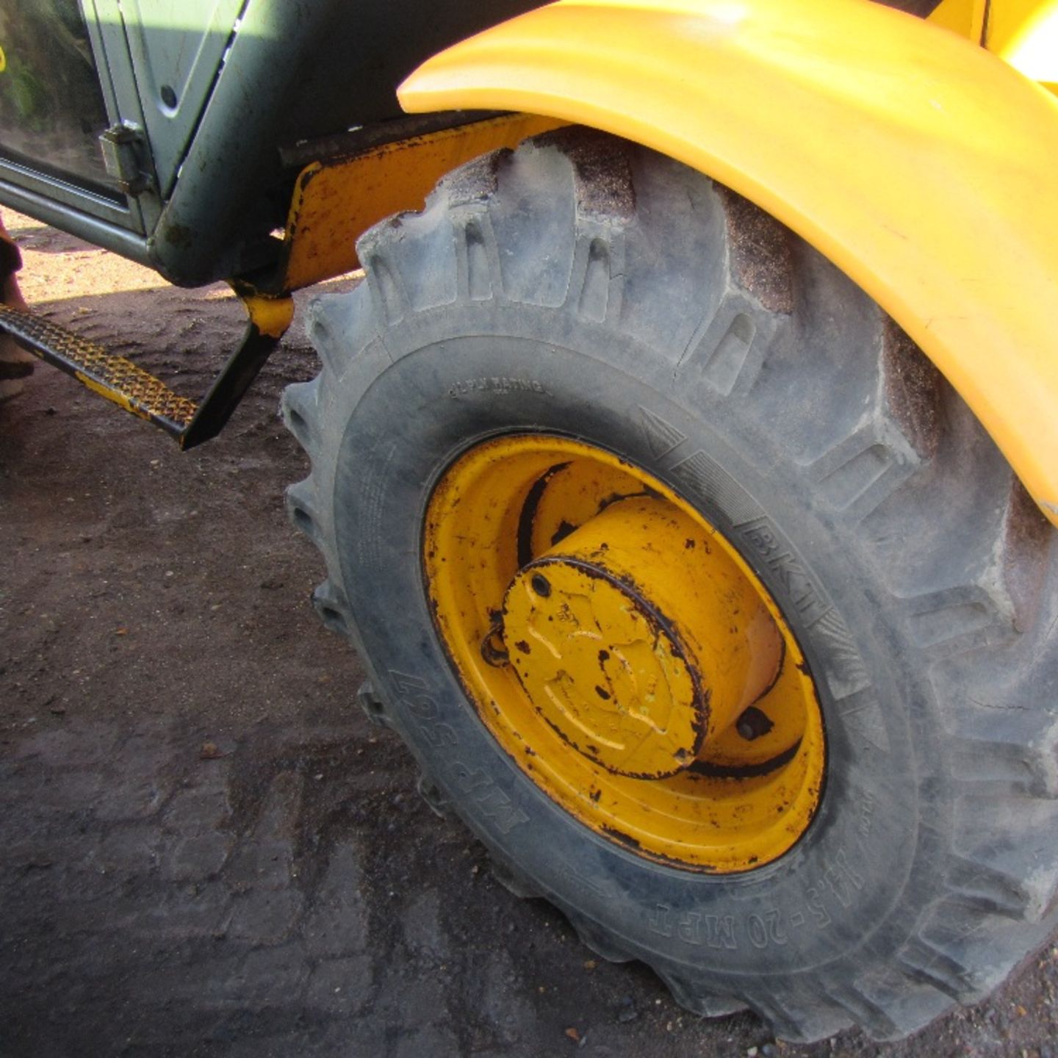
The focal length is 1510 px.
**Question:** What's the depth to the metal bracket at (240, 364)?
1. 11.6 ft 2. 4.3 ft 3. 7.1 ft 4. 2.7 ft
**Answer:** 3.

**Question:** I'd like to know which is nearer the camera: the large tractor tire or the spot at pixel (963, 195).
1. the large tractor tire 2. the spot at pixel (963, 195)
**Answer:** 2.

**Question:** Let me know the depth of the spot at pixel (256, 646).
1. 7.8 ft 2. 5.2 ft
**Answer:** 1.

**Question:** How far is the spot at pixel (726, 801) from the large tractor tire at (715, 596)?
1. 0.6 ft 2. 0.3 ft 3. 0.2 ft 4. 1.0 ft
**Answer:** 4.

